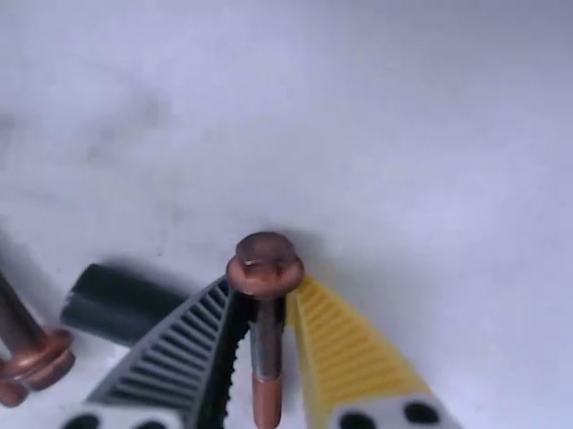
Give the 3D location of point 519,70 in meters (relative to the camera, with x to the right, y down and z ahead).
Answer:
(0.055, -0.035, 0.096)

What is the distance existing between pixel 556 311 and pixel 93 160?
143 millimetres

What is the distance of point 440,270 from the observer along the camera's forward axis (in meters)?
0.120

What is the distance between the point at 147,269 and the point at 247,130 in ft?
0.179

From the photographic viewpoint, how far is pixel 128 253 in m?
0.122

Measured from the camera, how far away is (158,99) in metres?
0.102

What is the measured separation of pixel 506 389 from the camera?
13.9 cm

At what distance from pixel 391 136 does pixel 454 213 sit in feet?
0.094

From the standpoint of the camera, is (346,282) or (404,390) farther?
(346,282)

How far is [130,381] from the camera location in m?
0.085

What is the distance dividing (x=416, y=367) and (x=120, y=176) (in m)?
0.112

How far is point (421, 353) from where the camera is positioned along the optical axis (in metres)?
0.134

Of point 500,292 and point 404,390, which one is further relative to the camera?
point 500,292

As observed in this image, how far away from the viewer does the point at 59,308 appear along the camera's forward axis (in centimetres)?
13.2

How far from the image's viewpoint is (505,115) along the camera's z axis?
10.0 centimetres

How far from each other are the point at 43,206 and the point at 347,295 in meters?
0.094

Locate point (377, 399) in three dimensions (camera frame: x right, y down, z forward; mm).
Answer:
(18, 37, 82)

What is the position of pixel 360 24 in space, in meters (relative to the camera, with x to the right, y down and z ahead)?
(0.017, -0.044, 0.093)

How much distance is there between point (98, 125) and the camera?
0.346 feet
